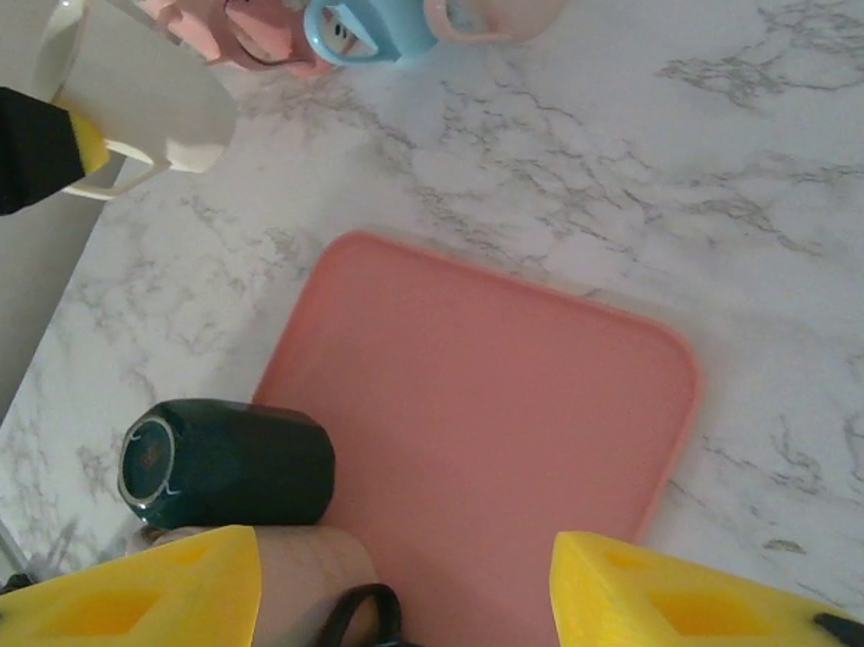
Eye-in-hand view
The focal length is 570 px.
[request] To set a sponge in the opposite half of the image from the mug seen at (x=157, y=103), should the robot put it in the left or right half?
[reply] right
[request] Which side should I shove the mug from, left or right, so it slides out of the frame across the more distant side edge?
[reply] left
